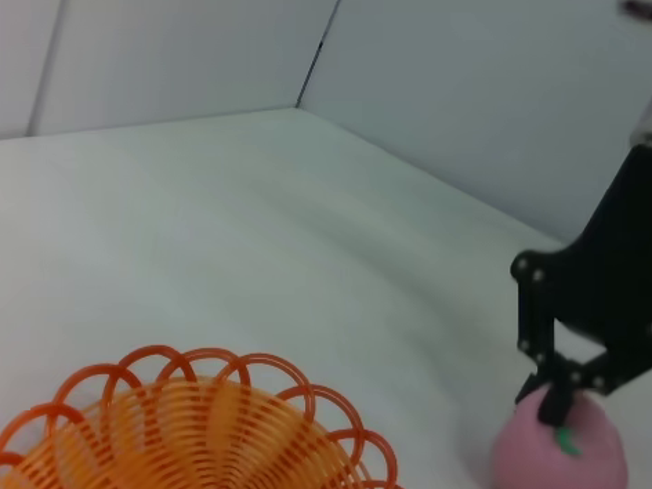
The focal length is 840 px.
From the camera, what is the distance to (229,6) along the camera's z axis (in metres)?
0.649

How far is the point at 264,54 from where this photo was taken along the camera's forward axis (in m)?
0.739

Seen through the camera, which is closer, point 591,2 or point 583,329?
point 583,329

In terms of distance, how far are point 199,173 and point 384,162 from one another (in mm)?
255

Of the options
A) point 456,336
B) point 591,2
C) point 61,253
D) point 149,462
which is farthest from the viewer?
point 591,2

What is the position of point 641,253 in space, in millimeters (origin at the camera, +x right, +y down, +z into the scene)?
(132, 4, 362)

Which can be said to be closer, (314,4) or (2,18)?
(2,18)

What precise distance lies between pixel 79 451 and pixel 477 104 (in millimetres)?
601

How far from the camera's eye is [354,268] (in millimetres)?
557

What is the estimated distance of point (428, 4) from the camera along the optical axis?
2.589 feet

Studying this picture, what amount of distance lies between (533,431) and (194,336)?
0.164 m

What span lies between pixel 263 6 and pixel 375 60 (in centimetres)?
16.5

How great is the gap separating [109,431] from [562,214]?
0.593 metres

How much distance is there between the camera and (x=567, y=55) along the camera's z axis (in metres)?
0.755

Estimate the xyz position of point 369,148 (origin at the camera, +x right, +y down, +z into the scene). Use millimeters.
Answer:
(42, -94, 827)

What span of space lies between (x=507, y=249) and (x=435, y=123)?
0.536ft

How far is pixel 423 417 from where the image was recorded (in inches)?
16.77

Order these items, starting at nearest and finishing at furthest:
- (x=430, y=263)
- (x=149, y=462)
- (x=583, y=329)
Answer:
(x=149, y=462) < (x=583, y=329) < (x=430, y=263)

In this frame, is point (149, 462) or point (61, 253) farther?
point (61, 253)

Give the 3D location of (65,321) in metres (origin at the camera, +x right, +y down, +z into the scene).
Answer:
(-0.118, 0.035, 0.378)

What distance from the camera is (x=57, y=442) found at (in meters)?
0.268

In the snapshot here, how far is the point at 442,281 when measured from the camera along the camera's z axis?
599 millimetres

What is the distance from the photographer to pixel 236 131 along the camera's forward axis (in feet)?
2.346
